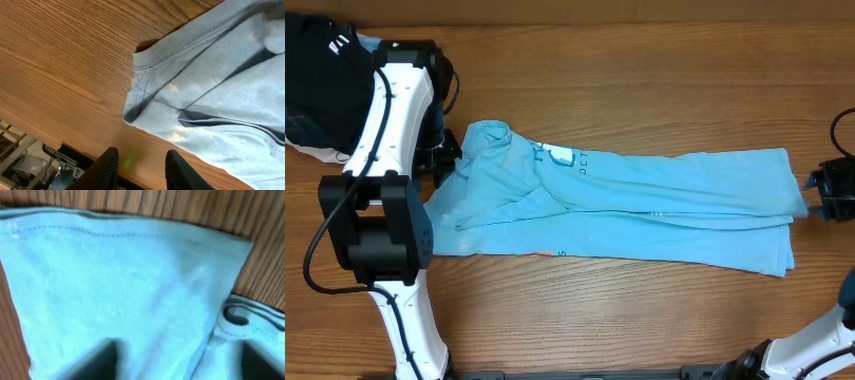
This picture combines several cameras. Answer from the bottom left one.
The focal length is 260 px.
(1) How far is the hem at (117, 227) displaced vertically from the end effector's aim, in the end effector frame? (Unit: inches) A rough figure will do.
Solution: up: 1
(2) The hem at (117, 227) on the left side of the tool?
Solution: yes
